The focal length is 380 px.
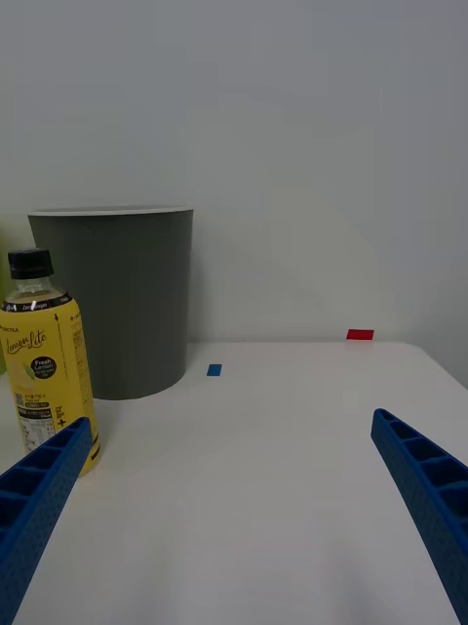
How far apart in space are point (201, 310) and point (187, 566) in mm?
411

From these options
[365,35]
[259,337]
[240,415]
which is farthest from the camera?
[259,337]

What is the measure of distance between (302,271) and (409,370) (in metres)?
0.216

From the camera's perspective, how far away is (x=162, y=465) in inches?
14.45

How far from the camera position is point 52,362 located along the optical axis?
1.006 feet

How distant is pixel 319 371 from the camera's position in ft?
1.791

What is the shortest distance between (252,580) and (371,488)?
13.7 cm

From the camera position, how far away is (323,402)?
468 mm

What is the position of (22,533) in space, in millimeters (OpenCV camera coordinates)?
(-50, 53, 91)

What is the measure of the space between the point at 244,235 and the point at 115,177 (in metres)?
0.209

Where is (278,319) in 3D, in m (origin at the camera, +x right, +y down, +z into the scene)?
(0.076, 0.011, 0.640)

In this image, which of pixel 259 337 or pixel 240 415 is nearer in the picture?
pixel 240 415

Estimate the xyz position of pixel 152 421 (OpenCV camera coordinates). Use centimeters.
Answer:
(-9.1, 12.3, 43.5)

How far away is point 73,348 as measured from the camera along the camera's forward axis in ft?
1.047

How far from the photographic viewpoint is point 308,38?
49.8 centimetres

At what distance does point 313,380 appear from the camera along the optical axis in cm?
52.1

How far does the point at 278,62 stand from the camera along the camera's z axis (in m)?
0.508

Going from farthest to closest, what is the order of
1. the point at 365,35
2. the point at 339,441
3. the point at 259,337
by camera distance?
1. the point at 259,337
2. the point at 365,35
3. the point at 339,441

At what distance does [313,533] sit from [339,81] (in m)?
0.540

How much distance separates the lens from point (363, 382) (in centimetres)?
51.4

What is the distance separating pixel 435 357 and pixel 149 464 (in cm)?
52.6

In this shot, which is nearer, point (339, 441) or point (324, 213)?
point (339, 441)
